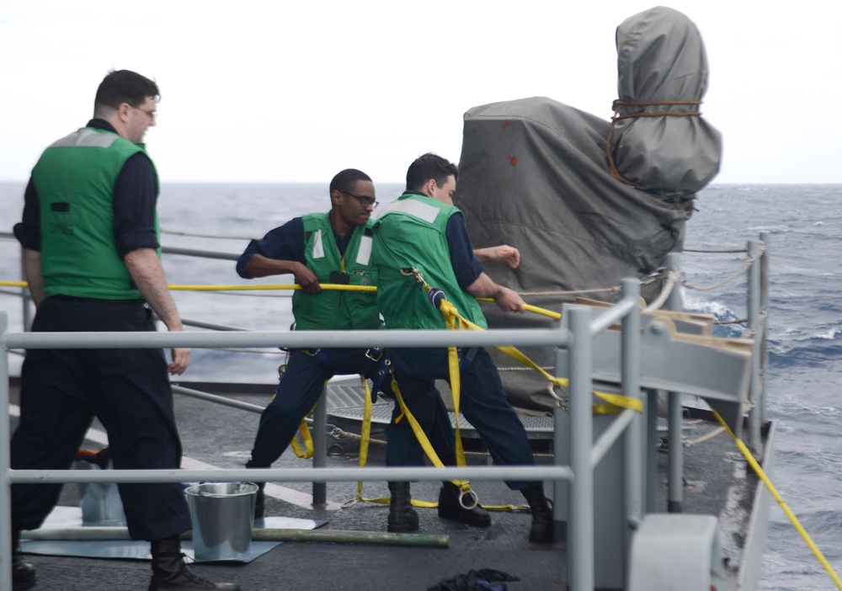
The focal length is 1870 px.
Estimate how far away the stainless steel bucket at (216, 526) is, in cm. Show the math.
Opposite edges: (220, 482), (220, 560)
Actual size ≈ 31.7 cm
Apparent size = 560 - 482 = 78 px
Depth = focal length · actual size / apparent size = 1870 · 31.7 / 78 = 760.0 cm
